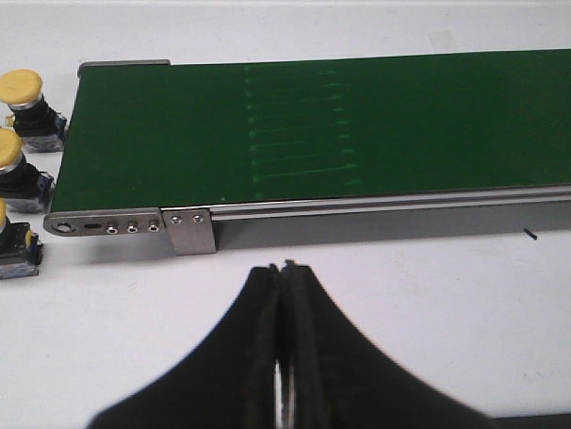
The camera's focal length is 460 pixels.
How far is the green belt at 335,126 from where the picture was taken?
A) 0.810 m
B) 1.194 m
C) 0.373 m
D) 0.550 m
C)
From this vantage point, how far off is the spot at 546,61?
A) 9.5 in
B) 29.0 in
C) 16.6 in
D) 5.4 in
C)
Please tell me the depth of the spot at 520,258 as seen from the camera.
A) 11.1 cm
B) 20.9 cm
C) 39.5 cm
C)
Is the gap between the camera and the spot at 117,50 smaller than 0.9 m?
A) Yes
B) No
A)
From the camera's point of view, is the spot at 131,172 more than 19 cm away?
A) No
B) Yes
B)
